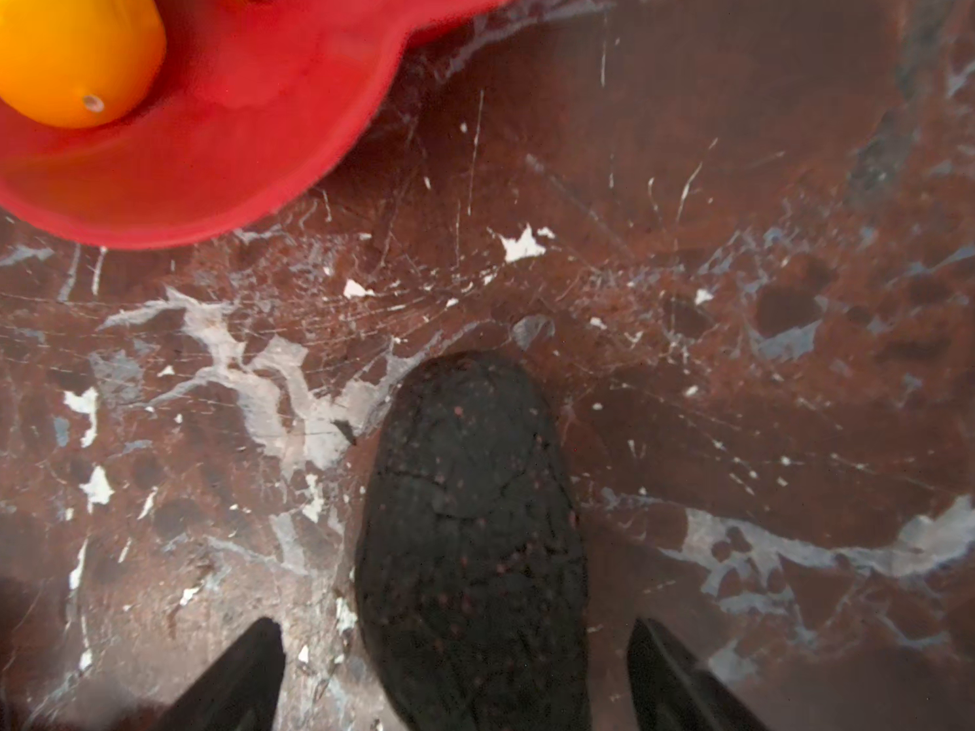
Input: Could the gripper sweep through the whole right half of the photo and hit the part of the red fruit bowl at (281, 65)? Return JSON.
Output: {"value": "no"}
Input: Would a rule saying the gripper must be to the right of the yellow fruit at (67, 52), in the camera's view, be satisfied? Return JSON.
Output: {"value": "yes"}
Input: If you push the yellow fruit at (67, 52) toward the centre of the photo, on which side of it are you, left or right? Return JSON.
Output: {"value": "left"}
